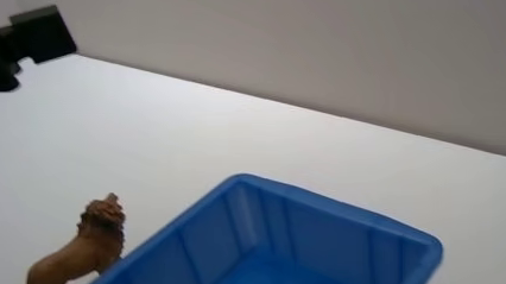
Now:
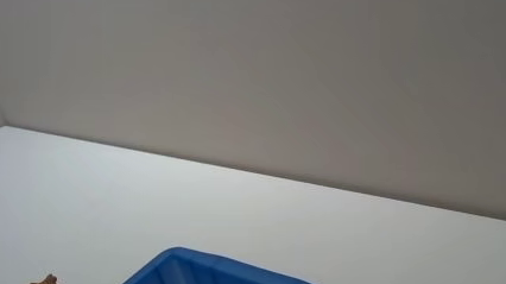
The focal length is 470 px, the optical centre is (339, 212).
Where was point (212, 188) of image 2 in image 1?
[261, 121]
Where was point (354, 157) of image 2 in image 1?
[417, 97]
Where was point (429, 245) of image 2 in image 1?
[496, 193]
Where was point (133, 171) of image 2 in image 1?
[177, 99]
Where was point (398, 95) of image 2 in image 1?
[478, 31]
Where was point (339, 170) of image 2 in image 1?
[398, 110]
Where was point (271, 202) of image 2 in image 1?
[325, 139]
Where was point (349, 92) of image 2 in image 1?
[423, 24]
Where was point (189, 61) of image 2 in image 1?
out of view
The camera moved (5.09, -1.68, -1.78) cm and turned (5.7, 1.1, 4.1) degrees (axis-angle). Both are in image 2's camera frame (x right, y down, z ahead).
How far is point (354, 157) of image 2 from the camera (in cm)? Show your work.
Same point in image 1: (417, 97)
Lens distortion: small
Without the rotation = (417, 97) rotated by (-5.7, -1.1, -4.1) degrees = (400, 141)
Shift in x = 400 − 354 = 46 px
Pixels from centre = 400 − 339 = 61 px
Depth = (focal length × move right − pixels from centre × move ahead) ÷ shift = (470 × 5.09 − 61 × (-1.78)) ÷ 46 = (2392.3 − (-108.58)) ÷ 46 = 2500.88 ÷ 46 = 54.4 cm
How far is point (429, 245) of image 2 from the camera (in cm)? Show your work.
Same point in image 1: (496, 193)
Lens distortion: small
Without the rotation = (496, 193) rotated by (-5.7, -1.1, -4.1) degrees = (486, 229)
Shift in x = 486 − 429 = 57 px
Pixels from centre = 486 − 339 = 147 px
Depth = (focal length × move right − pixels from centre × move ahead) ÷ shift = (470 × 5.09 − 147 × (-1.78)) ÷ 57 = (2392.3 − (-261.66)) ÷ 57 = 2653.96 ÷ 57 = 46.6 cm
